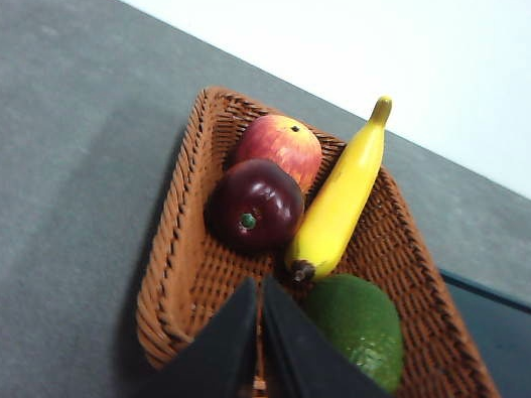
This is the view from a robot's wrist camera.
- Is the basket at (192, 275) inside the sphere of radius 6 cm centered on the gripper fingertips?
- no
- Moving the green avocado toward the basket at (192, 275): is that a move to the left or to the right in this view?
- left
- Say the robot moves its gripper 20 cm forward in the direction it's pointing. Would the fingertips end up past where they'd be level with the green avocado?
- yes
